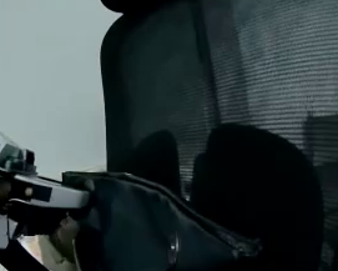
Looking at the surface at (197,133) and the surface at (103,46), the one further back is the surface at (103,46).
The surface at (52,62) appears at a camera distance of 765 millimetres.
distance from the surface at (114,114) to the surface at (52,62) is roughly 587 millimetres
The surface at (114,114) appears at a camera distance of 411 millimetres.
